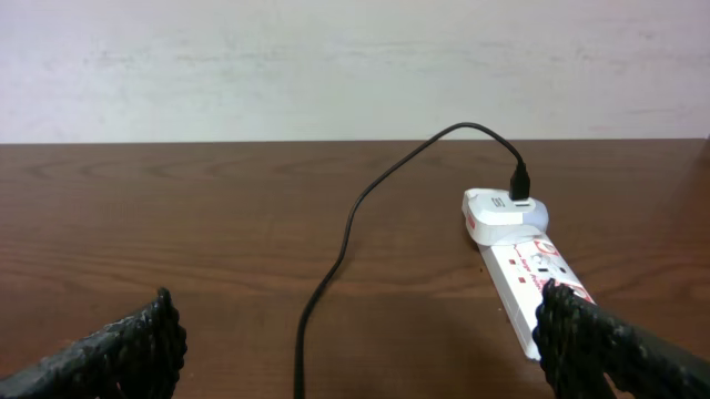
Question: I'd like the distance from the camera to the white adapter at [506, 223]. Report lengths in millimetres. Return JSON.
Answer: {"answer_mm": 321}

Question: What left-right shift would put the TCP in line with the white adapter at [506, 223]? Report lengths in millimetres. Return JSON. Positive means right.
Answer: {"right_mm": 137}

